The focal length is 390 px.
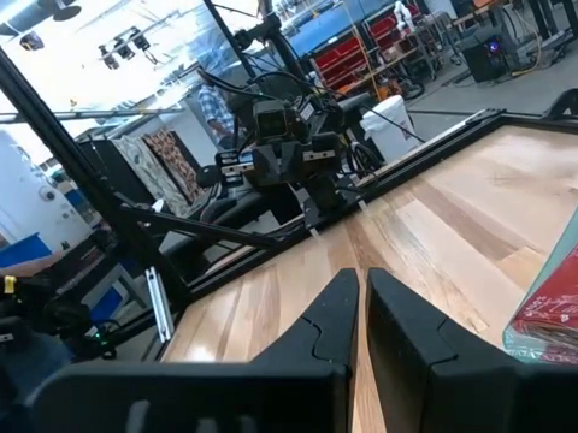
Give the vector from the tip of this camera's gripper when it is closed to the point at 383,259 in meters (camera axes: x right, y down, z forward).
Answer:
(0.108, 0.039, 0.416)

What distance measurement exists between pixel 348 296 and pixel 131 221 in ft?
2.549

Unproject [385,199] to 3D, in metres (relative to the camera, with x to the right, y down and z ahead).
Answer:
(0.182, -0.033, 0.722)

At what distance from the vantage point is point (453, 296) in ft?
1.231

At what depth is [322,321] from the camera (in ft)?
0.247

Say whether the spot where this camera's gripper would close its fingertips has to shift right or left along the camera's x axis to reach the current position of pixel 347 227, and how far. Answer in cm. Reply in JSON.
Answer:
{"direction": "right", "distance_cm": 8.6}

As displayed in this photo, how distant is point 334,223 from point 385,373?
686 millimetres

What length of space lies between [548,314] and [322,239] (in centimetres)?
53.0

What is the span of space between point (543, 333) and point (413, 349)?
0.182m

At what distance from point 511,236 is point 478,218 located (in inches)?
2.87

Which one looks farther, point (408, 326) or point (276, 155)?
point (276, 155)

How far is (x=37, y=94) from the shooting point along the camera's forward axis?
712mm

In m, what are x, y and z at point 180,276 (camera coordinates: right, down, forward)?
(-0.227, 0.126, 0.849)

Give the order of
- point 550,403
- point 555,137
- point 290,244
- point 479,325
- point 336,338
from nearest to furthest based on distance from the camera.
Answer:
1. point 550,403
2. point 336,338
3. point 479,325
4. point 555,137
5. point 290,244

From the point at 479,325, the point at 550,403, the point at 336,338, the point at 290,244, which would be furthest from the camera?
the point at 290,244

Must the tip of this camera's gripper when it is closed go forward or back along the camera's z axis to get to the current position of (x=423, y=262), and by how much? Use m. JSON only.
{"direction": "forward", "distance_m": 0.353}

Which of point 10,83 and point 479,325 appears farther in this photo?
point 10,83

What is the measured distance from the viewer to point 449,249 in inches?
17.81

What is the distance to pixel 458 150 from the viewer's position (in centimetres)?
74.2

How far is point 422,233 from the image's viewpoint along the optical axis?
1.729 ft

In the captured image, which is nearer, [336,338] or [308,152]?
[336,338]

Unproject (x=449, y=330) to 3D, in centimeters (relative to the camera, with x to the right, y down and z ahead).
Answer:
(2.8, 2.0, 6.7)

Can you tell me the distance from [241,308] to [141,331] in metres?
0.322

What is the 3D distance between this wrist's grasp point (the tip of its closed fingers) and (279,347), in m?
0.049

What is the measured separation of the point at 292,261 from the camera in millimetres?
721

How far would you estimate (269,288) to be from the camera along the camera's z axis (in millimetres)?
673

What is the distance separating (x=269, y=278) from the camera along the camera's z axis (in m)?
0.712
